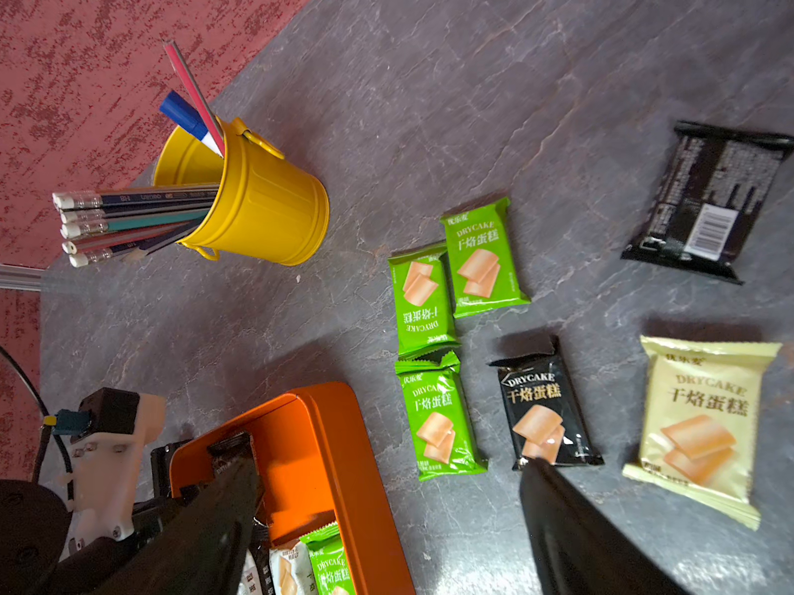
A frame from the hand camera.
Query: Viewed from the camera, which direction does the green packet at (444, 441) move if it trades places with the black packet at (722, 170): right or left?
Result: right
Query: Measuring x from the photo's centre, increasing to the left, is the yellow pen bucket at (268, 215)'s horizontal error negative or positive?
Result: positive
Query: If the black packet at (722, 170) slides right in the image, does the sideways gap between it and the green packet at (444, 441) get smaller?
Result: no
